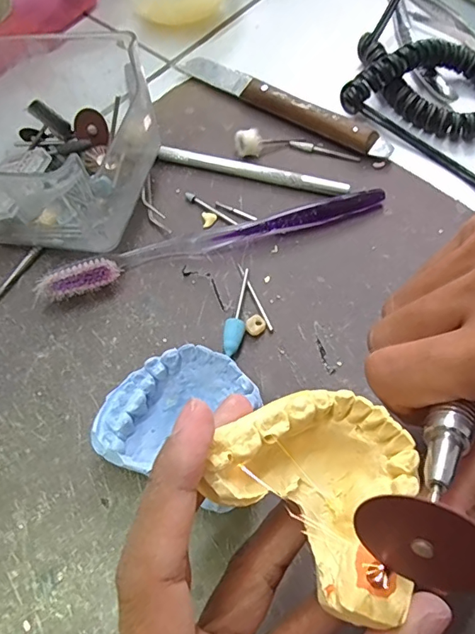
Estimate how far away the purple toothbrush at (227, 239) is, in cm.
25.6
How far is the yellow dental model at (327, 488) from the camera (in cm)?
14.1
